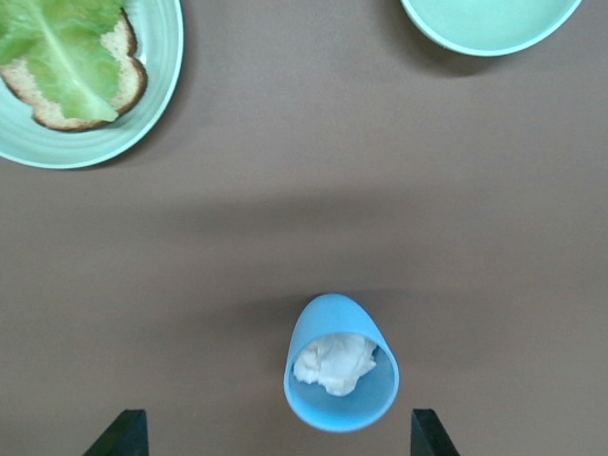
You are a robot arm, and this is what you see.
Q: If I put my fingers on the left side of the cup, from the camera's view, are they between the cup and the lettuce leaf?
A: Yes
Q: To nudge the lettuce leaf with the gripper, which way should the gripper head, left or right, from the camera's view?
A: Left
